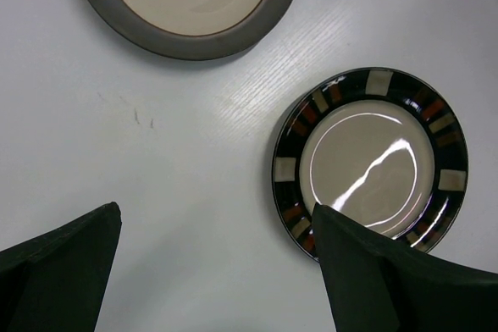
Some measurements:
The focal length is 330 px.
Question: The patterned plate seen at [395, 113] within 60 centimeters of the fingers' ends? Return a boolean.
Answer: true

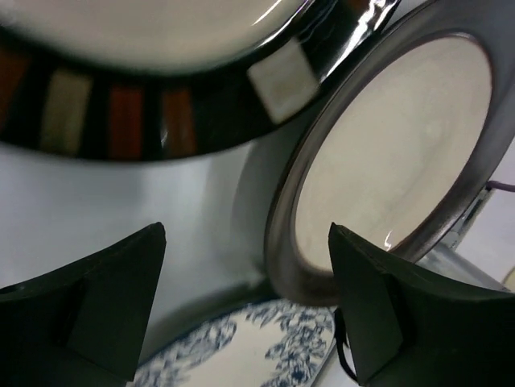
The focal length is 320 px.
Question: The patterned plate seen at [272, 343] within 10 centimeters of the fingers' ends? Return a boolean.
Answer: false

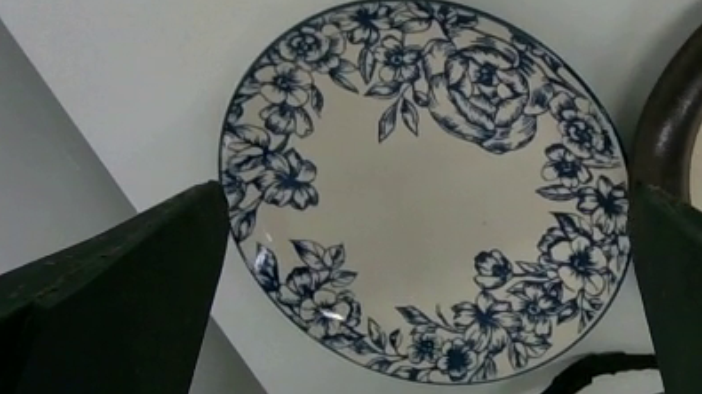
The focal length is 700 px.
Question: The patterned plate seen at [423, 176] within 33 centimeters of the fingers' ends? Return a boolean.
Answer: true

